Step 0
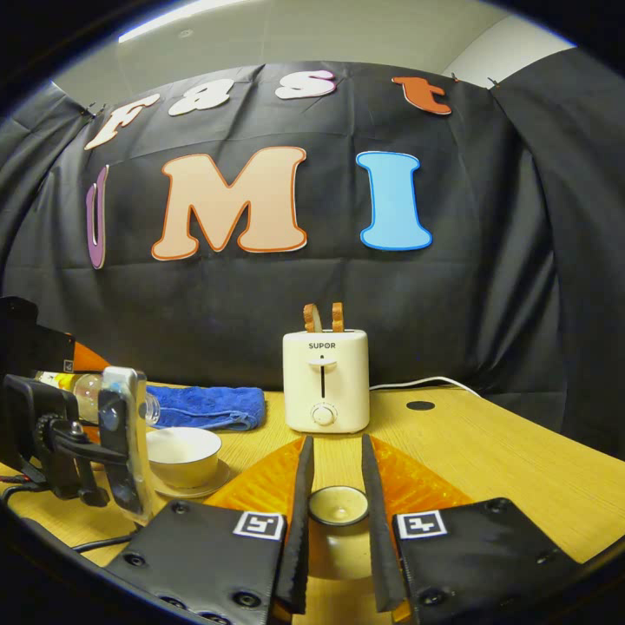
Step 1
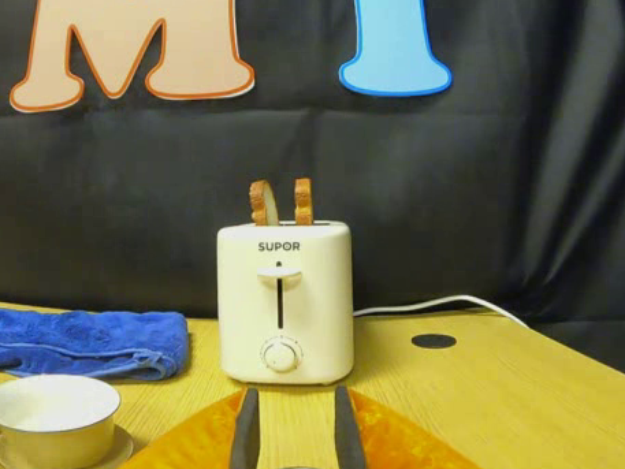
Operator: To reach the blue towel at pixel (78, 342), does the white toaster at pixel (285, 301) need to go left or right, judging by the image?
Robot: left
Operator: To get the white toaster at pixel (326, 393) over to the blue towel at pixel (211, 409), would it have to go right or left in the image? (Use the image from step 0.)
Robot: left
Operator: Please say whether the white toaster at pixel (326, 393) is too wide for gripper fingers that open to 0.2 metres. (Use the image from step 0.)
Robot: No
